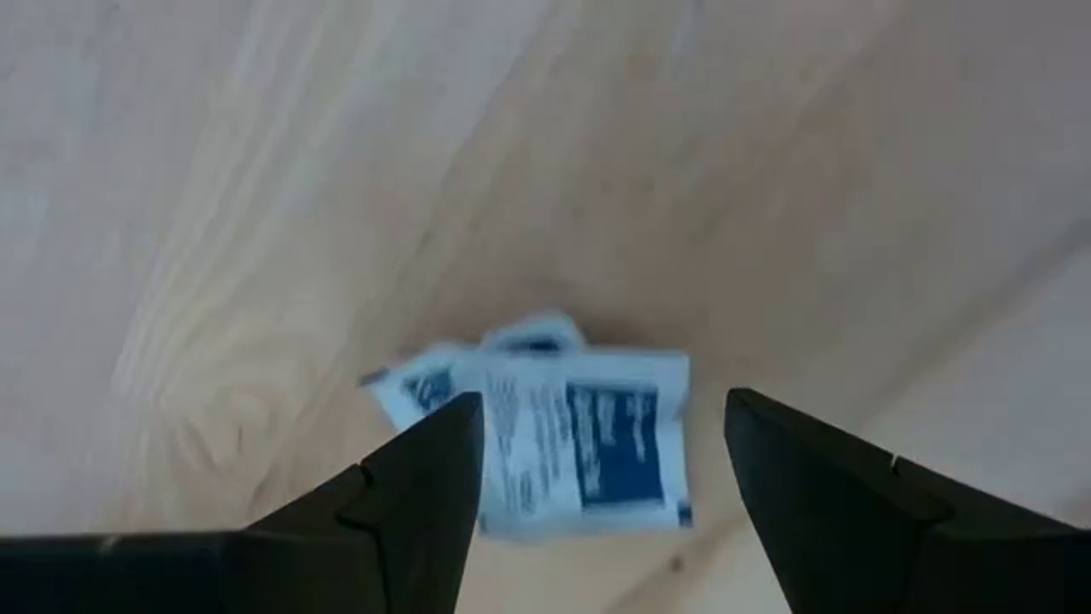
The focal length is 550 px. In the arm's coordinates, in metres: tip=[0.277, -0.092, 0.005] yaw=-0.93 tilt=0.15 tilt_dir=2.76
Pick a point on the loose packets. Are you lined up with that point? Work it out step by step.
Loose packets: at (554, 435)
Where the gripper would land: (602, 397)
Gap right in the picture ≈ -0.010 m
Gap up in the picture ≈ -0.010 m
Picture right, in the arm's axes = (cos(yaw), sin(yaw)) = (cos(-0.93), sin(-0.93)) = (0.598, -0.802)
Picture up, in the arm's axes = (-sin(yaw), cos(yaw)) = (0.802, 0.598)
Move = gap right × picture right + gap up × picture up = -0.010 × (0.598, -0.802) + (-0.010) × (0.802, 0.598) = (-0.014, 0.002) m
Target = tip + move = (0.277, -0.092) + (-0.014, 0.002) = (0.263, -0.090) m
Length of the move = √((-0.014)² + 0.002²) = 0.014 m
Lined up (within 0.02 m)? 0.014 < 0.02, so yes
